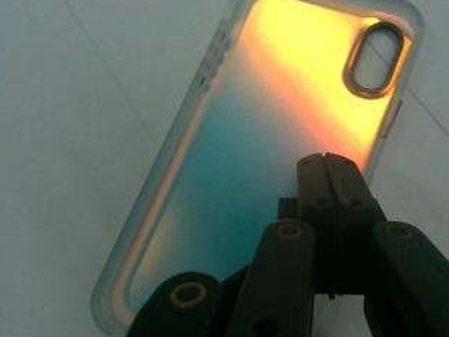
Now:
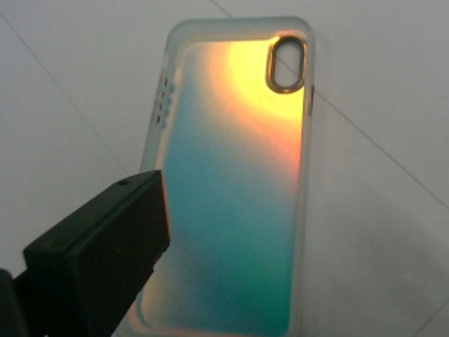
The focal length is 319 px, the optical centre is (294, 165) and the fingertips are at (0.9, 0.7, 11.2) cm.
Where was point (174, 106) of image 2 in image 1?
[224, 67]
